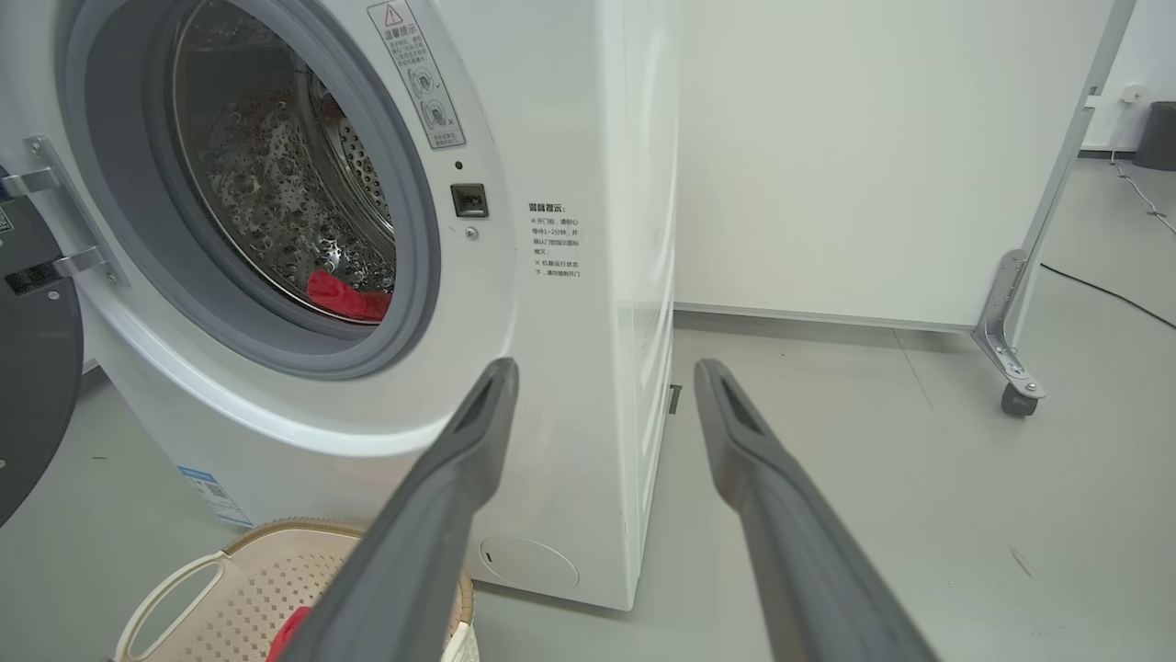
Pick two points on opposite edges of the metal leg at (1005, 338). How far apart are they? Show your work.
True size ≈ 23.4 cm
Opposite edges: (996, 272), (1016, 414)
Size in the image = √((1016 - 996)² + (414 - 272)²) = 143 px
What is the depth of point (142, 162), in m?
0.359
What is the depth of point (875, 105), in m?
0.633
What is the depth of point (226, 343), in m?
0.403
